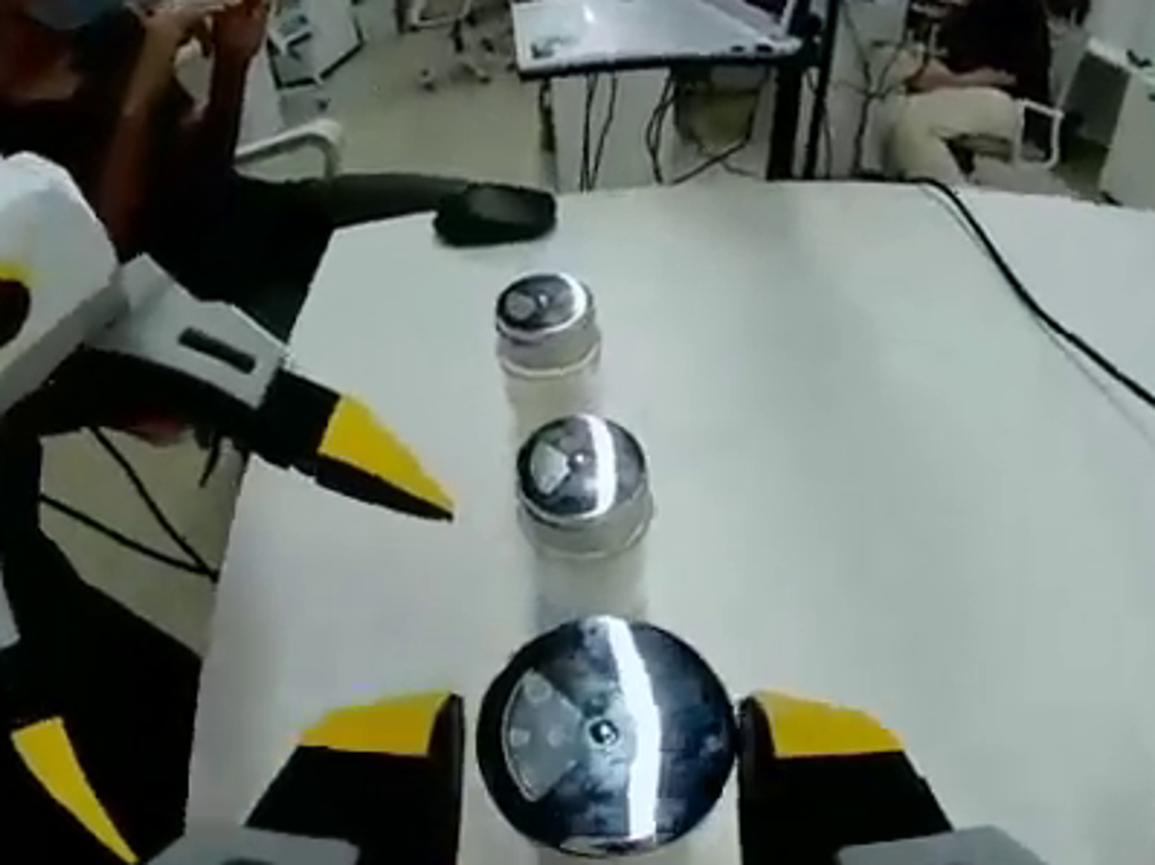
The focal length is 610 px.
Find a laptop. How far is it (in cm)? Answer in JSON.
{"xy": [726, 13], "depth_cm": 55.7}
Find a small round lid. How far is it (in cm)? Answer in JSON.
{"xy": [602, 718], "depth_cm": 11.7}
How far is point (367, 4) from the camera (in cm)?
425.9
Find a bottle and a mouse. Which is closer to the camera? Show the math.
Bottle: at (544, 309), depth ≈ 26.1 cm
Mouse: at (486, 216), depth ≈ 45.8 cm
Depths: 26.1 < 45.8
Closer to the camera: bottle
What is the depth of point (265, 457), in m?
0.165
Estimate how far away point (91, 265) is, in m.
0.114
